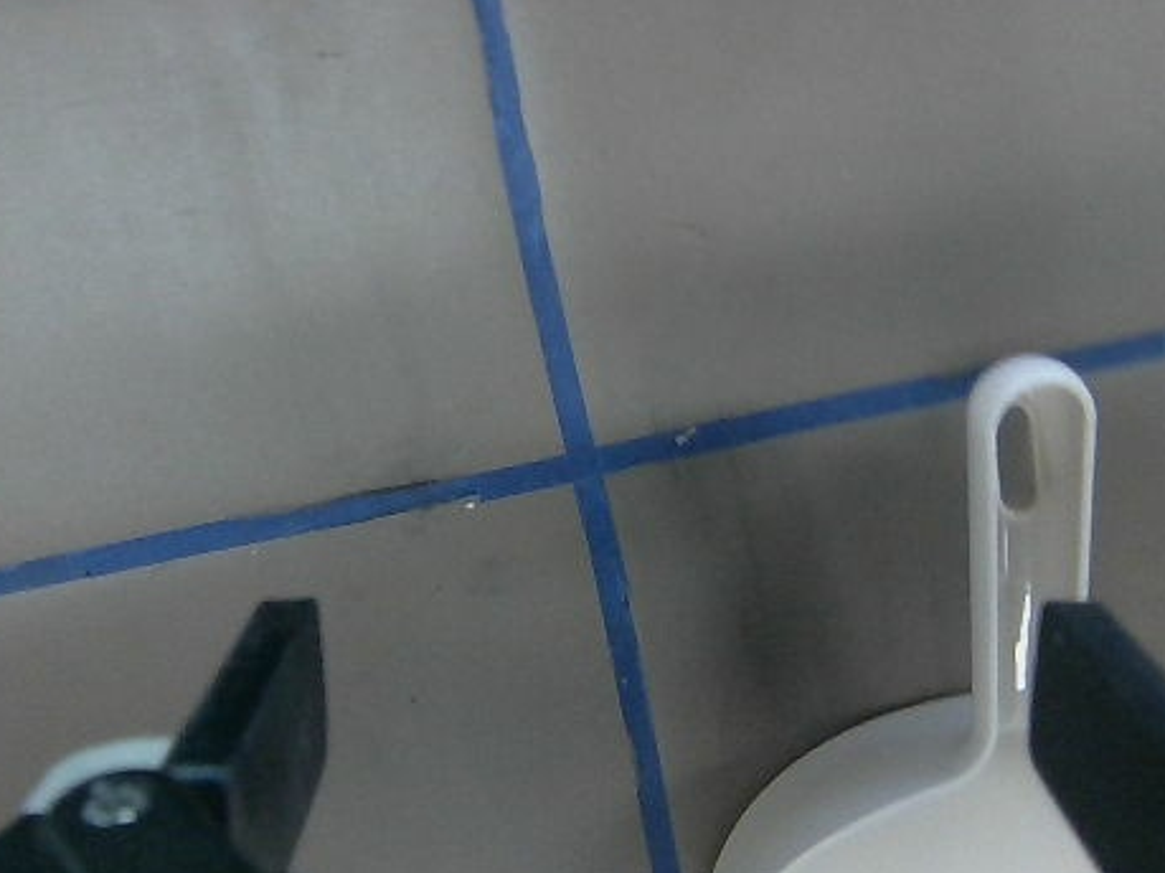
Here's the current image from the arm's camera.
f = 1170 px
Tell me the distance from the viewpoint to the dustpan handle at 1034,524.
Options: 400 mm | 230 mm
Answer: 400 mm
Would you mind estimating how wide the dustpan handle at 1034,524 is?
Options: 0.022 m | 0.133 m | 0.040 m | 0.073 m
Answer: 0.040 m
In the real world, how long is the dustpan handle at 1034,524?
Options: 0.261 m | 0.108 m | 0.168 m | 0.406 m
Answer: 0.108 m
